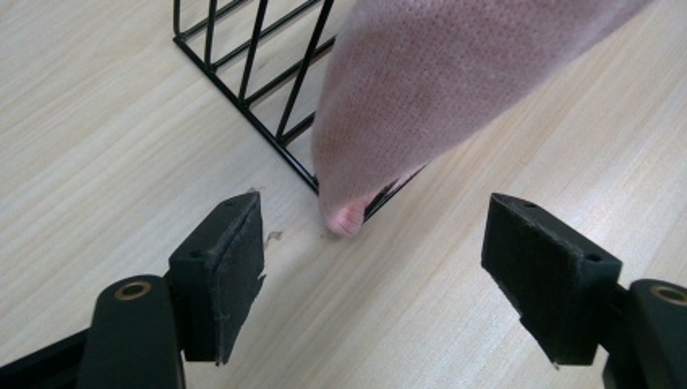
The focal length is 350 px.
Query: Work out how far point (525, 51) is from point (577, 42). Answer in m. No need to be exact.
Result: They're about 0.01 metres apart.
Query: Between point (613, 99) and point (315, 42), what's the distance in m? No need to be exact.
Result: It's about 0.20 metres.
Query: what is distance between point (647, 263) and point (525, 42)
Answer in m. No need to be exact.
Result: The distance is about 0.20 metres.
